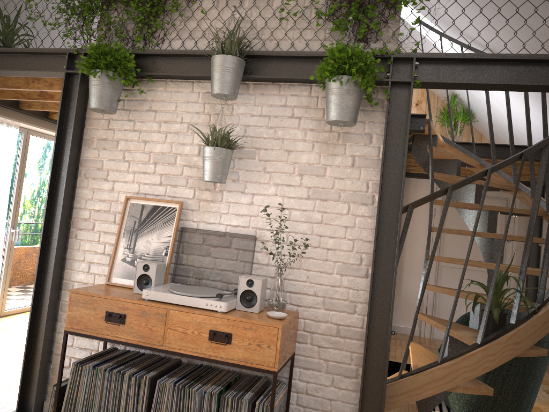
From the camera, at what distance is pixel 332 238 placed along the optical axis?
2.83 m

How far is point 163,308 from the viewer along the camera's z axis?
101 inches

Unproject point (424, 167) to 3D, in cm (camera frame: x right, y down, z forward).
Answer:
(141, -17, 446)

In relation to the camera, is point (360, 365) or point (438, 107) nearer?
point (360, 365)

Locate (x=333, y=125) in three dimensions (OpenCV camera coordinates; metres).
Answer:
(0.35, -0.35, 2.77)

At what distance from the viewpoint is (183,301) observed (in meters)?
2.58

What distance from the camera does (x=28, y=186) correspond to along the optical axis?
584 cm

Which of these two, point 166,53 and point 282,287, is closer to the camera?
point 282,287

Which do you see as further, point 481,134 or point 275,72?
point 481,134

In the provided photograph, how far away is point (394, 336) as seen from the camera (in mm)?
6900

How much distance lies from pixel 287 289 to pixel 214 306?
1.71 ft

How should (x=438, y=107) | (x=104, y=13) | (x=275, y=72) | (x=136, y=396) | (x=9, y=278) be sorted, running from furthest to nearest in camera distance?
(x=438, y=107)
(x=9, y=278)
(x=104, y=13)
(x=275, y=72)
(x=136, y=396)

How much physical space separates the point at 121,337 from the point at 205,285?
58cm

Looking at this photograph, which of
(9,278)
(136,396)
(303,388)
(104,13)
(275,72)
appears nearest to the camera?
(136,396)

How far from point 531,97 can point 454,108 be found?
1714mm

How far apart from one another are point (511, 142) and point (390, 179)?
7.49ft

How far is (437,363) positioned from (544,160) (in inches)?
56.3

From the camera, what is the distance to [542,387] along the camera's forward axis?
5157 millimetres

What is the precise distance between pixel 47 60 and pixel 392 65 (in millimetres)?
2427

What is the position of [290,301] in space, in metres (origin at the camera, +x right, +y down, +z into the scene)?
(0.10, 0.69, 2.86)

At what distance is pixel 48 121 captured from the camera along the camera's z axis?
562 centimetres

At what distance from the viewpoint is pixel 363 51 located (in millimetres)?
2728

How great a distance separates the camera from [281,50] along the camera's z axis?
9.82ft
